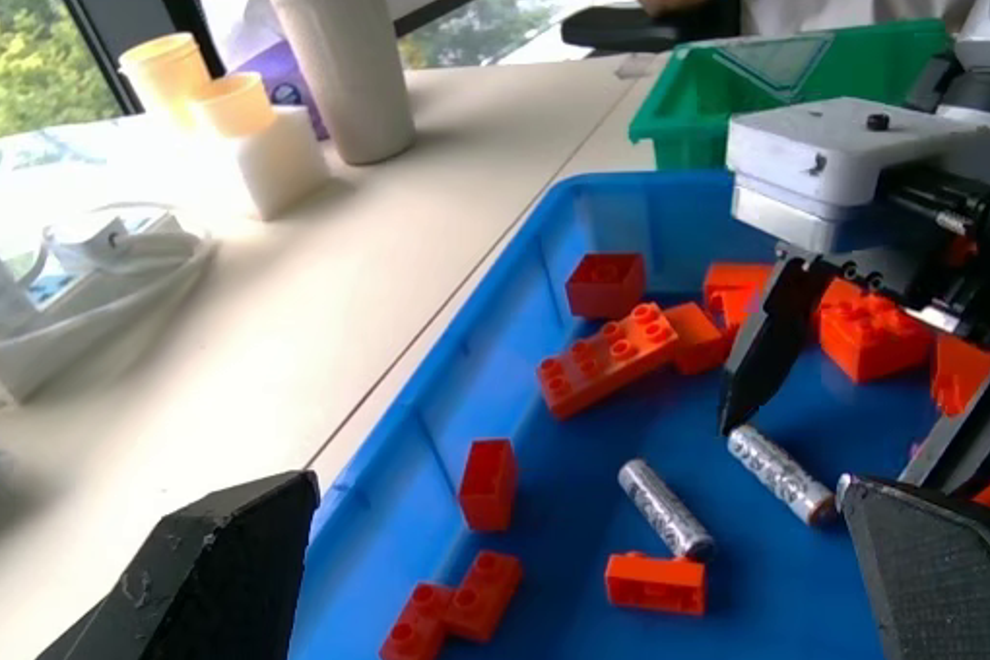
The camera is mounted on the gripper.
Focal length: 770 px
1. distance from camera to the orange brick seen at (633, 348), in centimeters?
30.8 centimeters
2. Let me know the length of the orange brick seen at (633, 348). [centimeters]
5.7 centimeters
